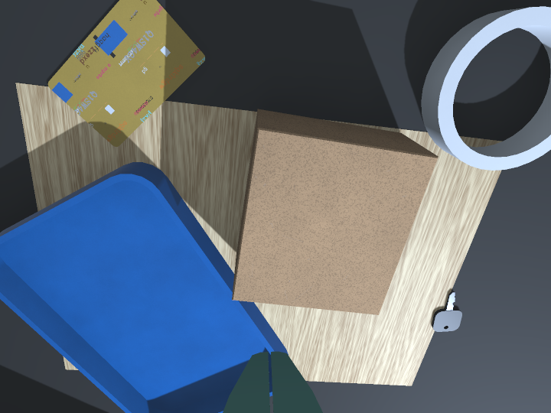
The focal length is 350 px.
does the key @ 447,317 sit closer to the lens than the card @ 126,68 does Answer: No
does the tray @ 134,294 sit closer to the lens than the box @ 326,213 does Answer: No
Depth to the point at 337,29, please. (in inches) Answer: 8.4 inches
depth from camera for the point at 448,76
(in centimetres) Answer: 20.4 centimetres
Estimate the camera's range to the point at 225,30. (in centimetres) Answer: 21.0 centimetres
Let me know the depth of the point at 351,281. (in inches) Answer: 8.8 inches
